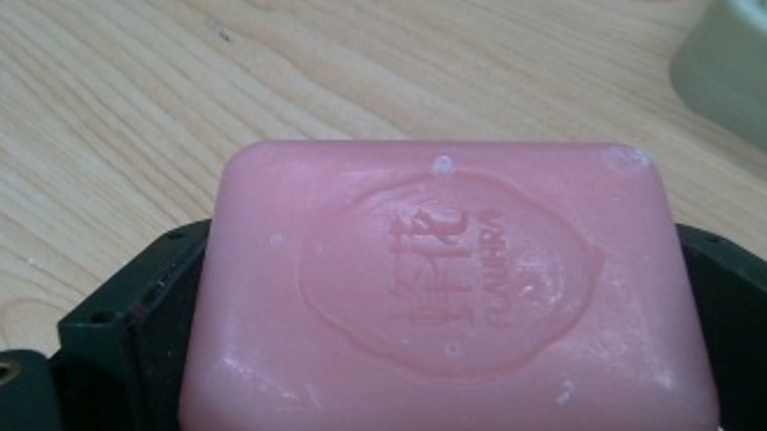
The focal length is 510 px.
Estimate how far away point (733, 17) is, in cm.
14.0
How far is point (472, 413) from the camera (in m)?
0.068
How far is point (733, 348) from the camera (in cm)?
7.5
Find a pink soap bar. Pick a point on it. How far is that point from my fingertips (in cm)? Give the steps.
Where the fingertips would meet: pixel (432, 267), depth ≈ 11.2 cm
Pink soap bar: pixel (446, 324), depth ≈ 7.3 cm
Forward = object depth - fingertip depth = 7.3 - 11.2 = -3.9 cm
Right of the fingertips ≈ -0.1 cm
Down from the fingertips ≈ 0.5 cm
Straight-line distance = √(forward² + right² + down²) = √((-3.9)² + (-0.1)² + 0.5²) = 3.9 cm
